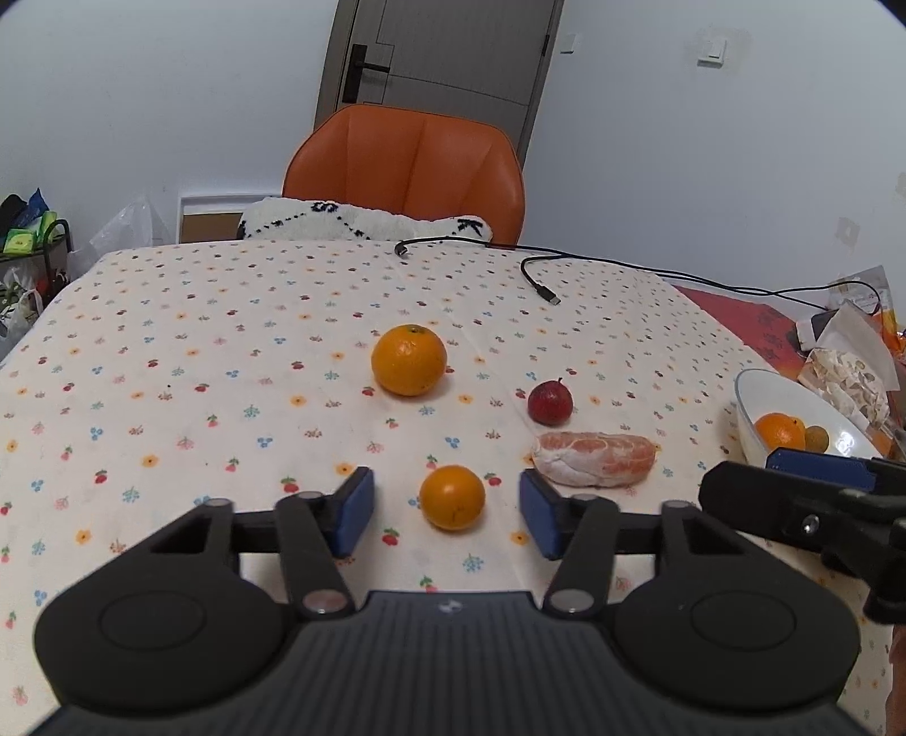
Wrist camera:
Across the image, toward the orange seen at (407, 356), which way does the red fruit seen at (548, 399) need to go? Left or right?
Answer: Left.
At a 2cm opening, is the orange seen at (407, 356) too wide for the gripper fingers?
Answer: Yes.
